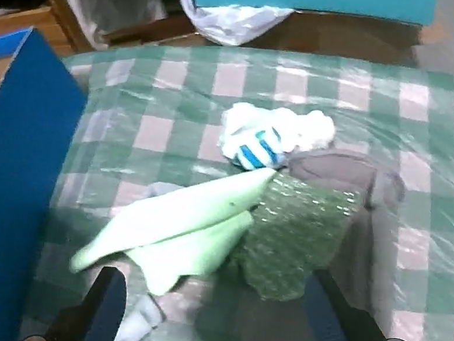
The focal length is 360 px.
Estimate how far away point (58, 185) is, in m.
0.322
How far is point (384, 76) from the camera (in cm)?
30.3
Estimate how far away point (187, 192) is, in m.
0.245
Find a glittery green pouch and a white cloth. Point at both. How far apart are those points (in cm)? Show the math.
Glittery green pouch: pixel (294, 236), depth ≈ 21.4 cm
White cloth: pixel (256, 138), depth ≈ 26.7 cm
Difference in the image plane ≈ 6.8 cm
Depth difference = 26.7 - 21.4 = 5.3 cm
Total distance = √(difference in the image plane² + depth difference²) = √(6.8² + 5.3²) = 8.6 cm
